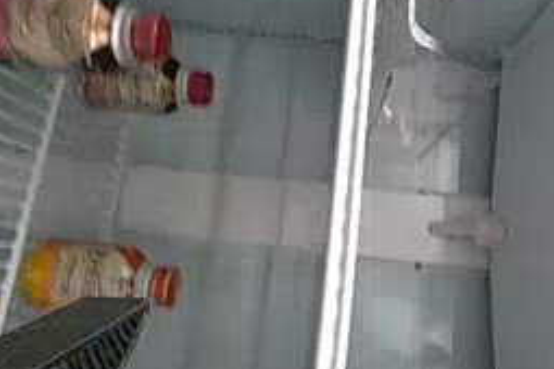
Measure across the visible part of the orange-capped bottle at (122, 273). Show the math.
Physical size ≈ 13.6 cm
Edges: (22, 273), (179, 273)
Size in pixels = 179 − 22 = 157 px
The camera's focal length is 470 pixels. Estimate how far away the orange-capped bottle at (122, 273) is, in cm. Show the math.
Distance from the camera = focal length × physical size / size in pixels = 470 × 13.6 / 157 = 40.7 cm
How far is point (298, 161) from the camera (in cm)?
62.1
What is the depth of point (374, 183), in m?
0.594
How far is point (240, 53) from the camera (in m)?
0.654
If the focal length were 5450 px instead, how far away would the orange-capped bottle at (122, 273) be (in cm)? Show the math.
Distance from the camera = focal length × physical size / size in pixels = 5450 × 13.6 / 157 = 472.1 cm
